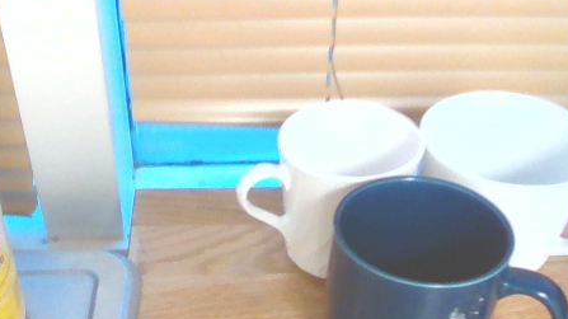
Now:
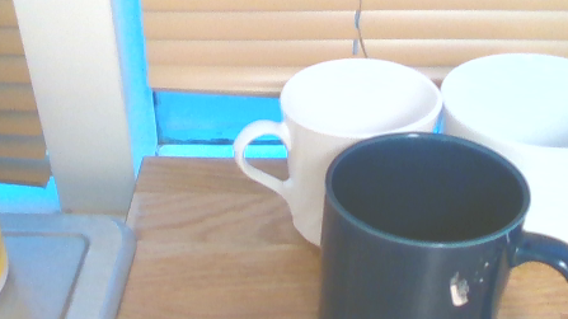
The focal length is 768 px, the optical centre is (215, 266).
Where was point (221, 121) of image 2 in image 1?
[197, 146]
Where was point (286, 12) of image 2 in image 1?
[264, 50]
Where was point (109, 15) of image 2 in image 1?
[100, 57]
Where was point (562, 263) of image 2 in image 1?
[542, 294]
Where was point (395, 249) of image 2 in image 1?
[402, 290]
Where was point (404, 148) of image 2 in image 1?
[401, 193]
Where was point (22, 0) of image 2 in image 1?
[14, 44]
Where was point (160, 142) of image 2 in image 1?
[136, 165]
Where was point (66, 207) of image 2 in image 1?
[54, 236]
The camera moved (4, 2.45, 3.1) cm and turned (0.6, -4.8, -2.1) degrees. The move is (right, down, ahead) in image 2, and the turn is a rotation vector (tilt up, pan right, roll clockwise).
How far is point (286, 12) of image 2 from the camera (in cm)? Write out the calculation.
In image 1: (264, 50)
Lens distortion: small
With the camera's turn undone = (264, 50) rotated by (-0.6, 4.8, 2.1) degrees = (337, 60)
Parallax in x = 337 - 286 = 51 px
Pixels from centre = 337 - 215 = 122 px
Depth = (focal length * move right - pixels from centre * move ahead) / parallax = (768 * 4 - 122 * 3.1) / 51 = (3072 - 378.2) / 51 = 2693.8 / 51 = 52.8 cm
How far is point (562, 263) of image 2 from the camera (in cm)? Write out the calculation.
In image 1: (542, 294)
Lens distortion: small
With the camera's turn undone = (542, 294) rotated by (-0.6, 4.8, 2.1) degrees = (620, 317)
Parallax in x = 620 - 562 = 58 px
Pixels from centre = 620 - 215 = 405 px
Depth = (focal length * move right - pixels from centre * move ahead) / parallax = (768 * 4 - 405 * 3.1) / 58 = (3072 - 1255.5) / 58 = 1816.5 / 58 = 31.3 cm
